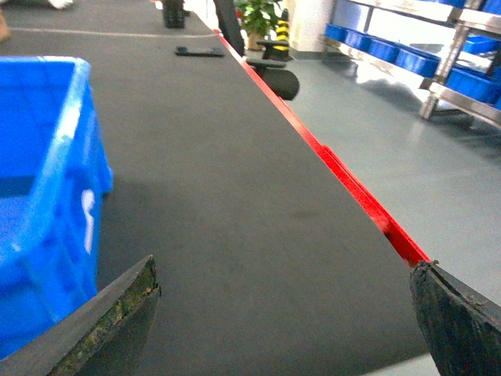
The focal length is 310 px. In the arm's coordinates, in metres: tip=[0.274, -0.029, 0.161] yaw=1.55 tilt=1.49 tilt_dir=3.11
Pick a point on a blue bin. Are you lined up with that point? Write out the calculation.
Blue bin: at (55, 170)
Going straight down, the gripper lands: below the picture
Offset right in the picture ≈ -0.153 m
Offset up in the picture ≈ 0.122 m
Picture right, in the arm's axes = (cos(yaw), sin(yaw)) = (cos(1.55), sin(1.55)) = (0.021, 1.000)
Picture up, in the arm's axes = (-sin(yaw), cos(yaw)) = (-1.000, 0.021)
Move = offset right * picture right + offset up * picture up = -0.153 * (0.021, 1.000) + 0.122 * (-1.000, 0.021) = (-0.125, -0.150) m
Goal = tip + move = (0.274, -0.029) + (-0.125, -0.150) = (0.149, -0.179) m
Distance to move = sqrt((-0.125)^2 + (-0.150)^2) = 0.195 m
Lined up (within 0.02 m)? 0.195 >= 0.02, so no
